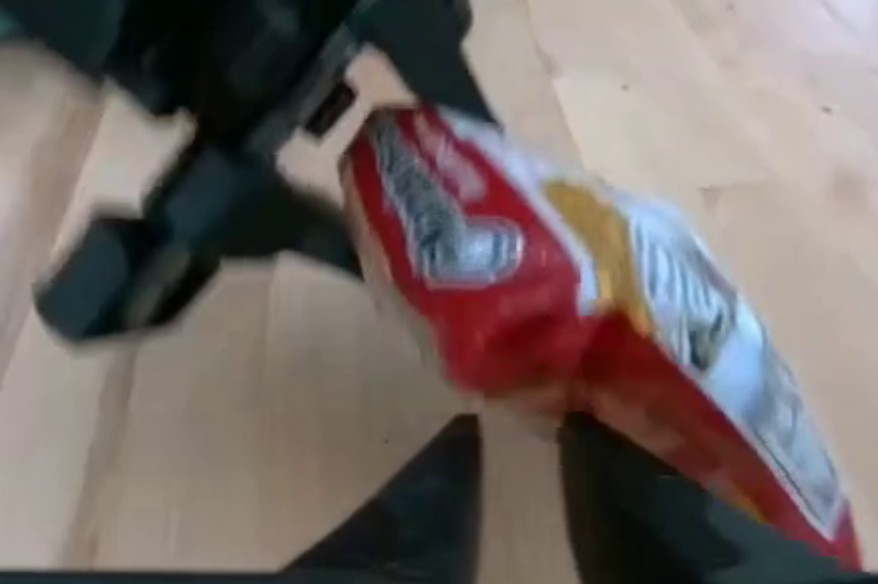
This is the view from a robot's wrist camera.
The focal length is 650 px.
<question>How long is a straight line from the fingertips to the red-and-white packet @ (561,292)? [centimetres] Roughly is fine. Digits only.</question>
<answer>3</answer>
